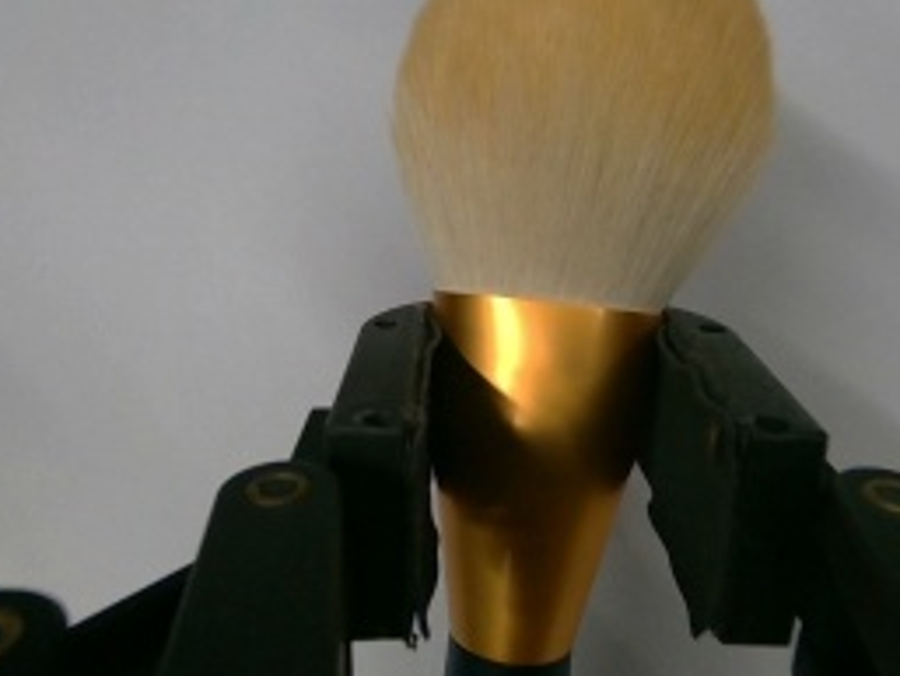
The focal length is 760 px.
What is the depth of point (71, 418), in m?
0.161
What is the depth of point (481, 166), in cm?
7.3
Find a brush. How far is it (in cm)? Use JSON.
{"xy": [586, 92], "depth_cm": 6.8}
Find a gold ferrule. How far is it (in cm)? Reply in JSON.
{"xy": [541, 394], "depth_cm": 7.7}
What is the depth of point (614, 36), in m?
0.068
